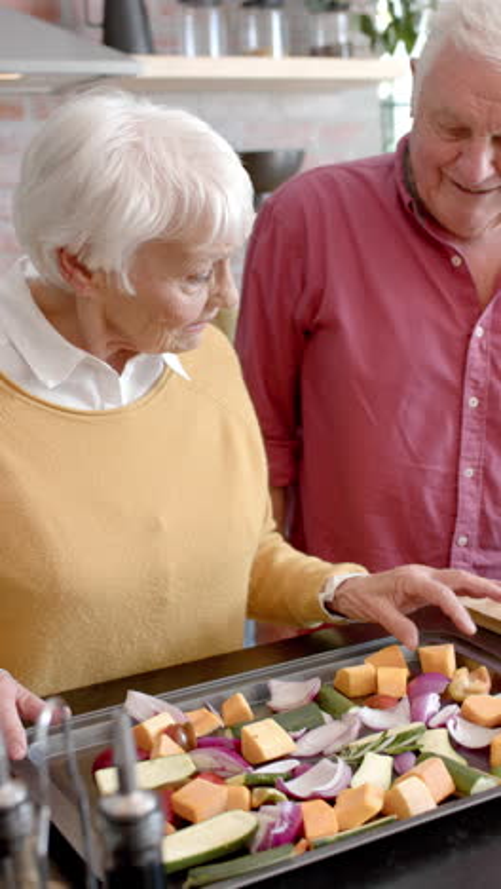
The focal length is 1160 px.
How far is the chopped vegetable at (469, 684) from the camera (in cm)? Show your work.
Opposite edges: (448, 685), (492, 685)
Physical span ≈ 5.0 cm
Span in the image = 492 - 448 = 44 px
Distance = focal length * physical span / span in the image = 1160 * 5.0 / 44 = 131.8 cm
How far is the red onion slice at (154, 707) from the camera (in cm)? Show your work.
Opposite edges: (124, 702), (186, 720)
Physical span ≈ 7.2 cm
Span in the image = sqrt((186 - 124)^2 + (720 - 702)^2) = 65 px
Distance = focal length * physical span / span in the image = 1160 * 7.2 / 65 = 128.5 cm
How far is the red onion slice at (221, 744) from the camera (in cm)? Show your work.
Opposite edges: (196, 741), (240, 745)
Physical span ≈ 4.7 cm
Span in the image = sqrt((240 - 196)^2 + (745 - 741)^2) = 44 px
Distance = focal length * physical span / span in the image = 1160 * 4.7 / 44 = 123.9 cm
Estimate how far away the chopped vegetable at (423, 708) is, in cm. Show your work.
Opposite edges: (425, 693), (425, 724)
Physical span ≈ 3.4 cm
Span in the image = 724 - 693 = 31 px
Distance = focal length * physical span / span in the image = 1160 * 3.4 / 31 = 127.2 cm
